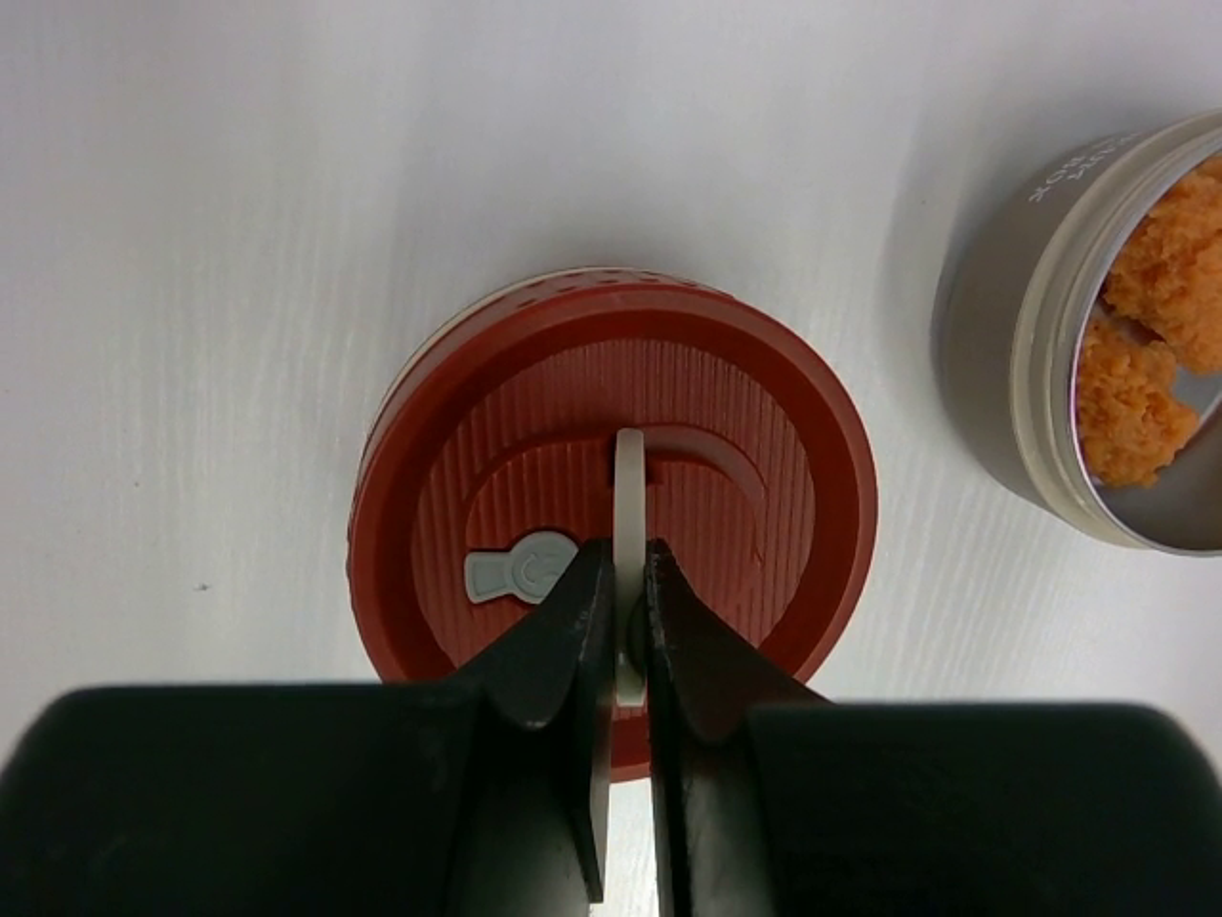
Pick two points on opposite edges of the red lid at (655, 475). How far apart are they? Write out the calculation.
True size ≈ 11.0 cm
Edges: (358, 475), (875, 475)
Apparent size = 875 - 358 = 517 px
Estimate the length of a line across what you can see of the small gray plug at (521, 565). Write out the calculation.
True size ≈ 1.2 cm
Edges: (521, 539), (521, 598)
Apparent size = 598 - 539 = 59 px
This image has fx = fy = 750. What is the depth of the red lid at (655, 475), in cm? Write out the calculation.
Distance = focal length * true size / apparent size = 750 * 11.0 / 517 = 16.0 cm
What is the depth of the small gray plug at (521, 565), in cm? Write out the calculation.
Distance = focal length * true size / apparent size = 750 * 1.2 / 59 = 15.3 cm
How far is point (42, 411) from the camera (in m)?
0.191
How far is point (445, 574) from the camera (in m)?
0.154
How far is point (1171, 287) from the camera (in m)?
0.194
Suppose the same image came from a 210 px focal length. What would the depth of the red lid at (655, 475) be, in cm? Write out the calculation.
Distance = focal length * true size / apparent size = 210 * 11.0 / 517 = 4.5 cm
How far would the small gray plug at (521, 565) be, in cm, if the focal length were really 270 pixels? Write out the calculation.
Distance = focal length * true size / apparent size = 270 * 1.2 / 59 = 5.5 cm
